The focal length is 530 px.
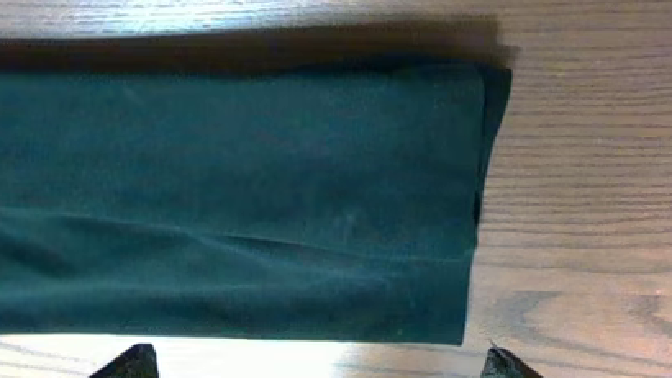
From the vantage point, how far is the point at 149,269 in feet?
0.90

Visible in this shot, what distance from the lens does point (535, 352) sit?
1.060 feet

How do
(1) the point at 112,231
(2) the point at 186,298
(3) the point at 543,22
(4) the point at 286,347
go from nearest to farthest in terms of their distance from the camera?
(3) the point at 543,22, (1) the point at 112,231, (2) the point at 186,298, (4) the point at 286,347

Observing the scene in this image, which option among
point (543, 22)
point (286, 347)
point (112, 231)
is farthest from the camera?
point (286, 347)

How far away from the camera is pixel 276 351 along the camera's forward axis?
12.79 inches

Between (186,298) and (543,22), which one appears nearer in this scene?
(543,22)

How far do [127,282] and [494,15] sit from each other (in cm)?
22.2

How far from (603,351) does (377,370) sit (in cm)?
13.7

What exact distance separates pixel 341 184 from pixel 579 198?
0.403ft

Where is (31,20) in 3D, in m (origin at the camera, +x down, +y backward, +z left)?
(-0.071, -0.221, 0.129)

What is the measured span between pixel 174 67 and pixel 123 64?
0.02 meters

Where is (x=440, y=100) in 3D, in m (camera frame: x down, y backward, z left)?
(-0.035, -0.214, -0.041)

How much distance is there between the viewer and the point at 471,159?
0.22m

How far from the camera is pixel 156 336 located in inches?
12.19

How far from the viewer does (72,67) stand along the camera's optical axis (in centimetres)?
23.2

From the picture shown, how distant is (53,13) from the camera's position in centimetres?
22.0

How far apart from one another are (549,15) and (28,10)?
8.52 inches

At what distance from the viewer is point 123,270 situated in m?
0.28

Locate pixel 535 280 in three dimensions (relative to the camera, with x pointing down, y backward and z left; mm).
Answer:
(50, -293, -109)

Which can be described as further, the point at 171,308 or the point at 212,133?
the point at 171,308

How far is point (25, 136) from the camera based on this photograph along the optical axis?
237 millimetres

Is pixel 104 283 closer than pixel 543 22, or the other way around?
pixel 543 22

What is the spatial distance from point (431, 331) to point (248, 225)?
127mm
